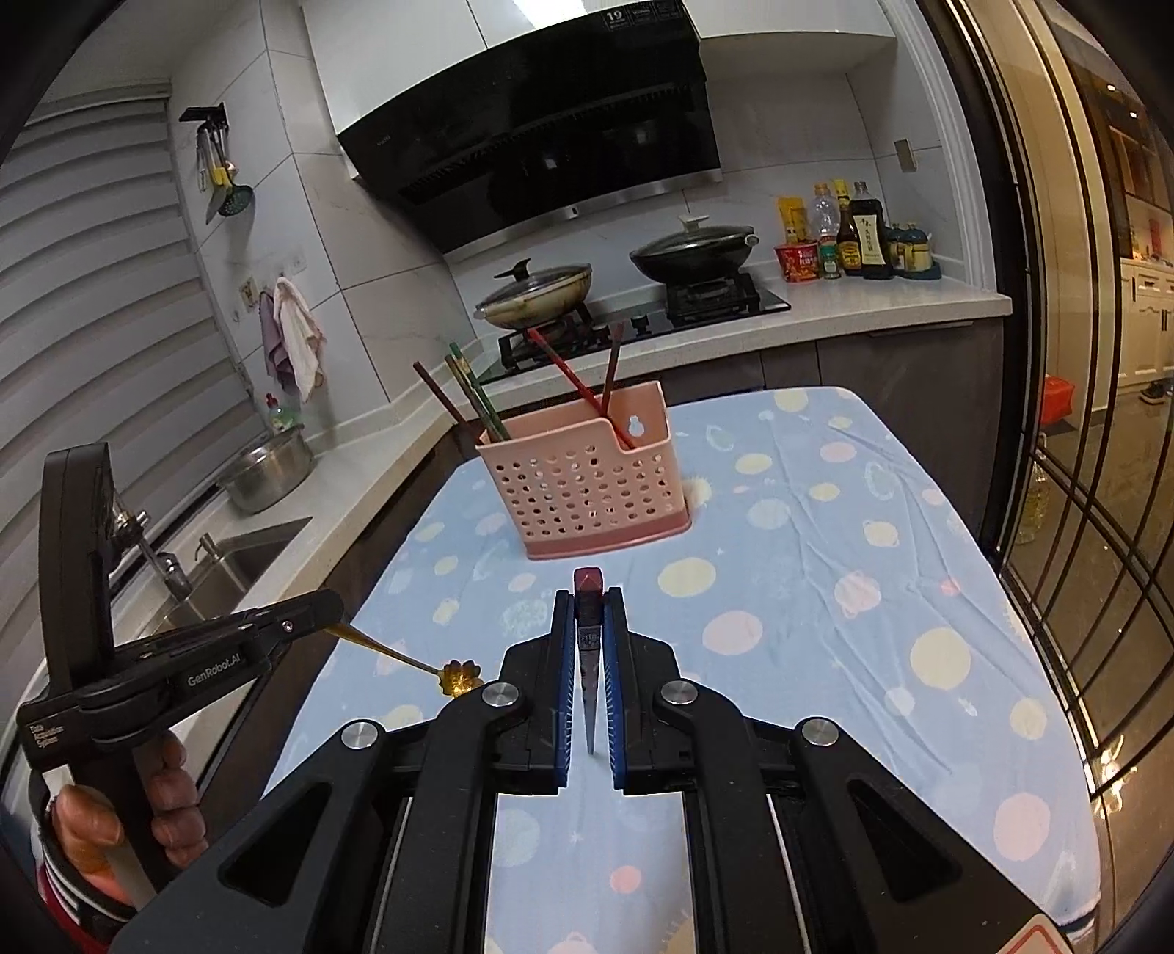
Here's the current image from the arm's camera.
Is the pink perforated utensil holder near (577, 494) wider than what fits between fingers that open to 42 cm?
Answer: no
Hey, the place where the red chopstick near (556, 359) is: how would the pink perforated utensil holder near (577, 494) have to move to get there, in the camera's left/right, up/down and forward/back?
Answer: left 2.1 cm / up 13.5 cm / back 0.7 cm
